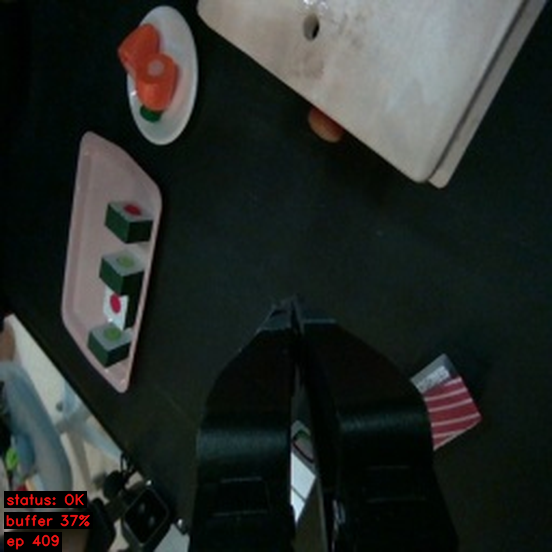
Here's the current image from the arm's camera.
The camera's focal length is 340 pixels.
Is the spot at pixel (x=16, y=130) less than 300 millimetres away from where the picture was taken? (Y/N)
N
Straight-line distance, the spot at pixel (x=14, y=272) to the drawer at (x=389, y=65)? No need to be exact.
About 700 millimetres.
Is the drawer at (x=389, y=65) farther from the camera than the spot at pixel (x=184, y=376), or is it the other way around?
The spot at pixel (x=184, y=376) is deeper.
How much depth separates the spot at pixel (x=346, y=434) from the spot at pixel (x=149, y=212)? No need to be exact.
About 332 millimetres further away.
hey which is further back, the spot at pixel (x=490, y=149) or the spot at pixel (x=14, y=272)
The spot at pixel (x=14, y=272) is deeper.
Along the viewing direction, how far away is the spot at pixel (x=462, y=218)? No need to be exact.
Roughly 243 millimetres from the viewpoint.
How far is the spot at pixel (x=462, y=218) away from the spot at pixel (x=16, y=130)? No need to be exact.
About 667 millimetres, straight-line.
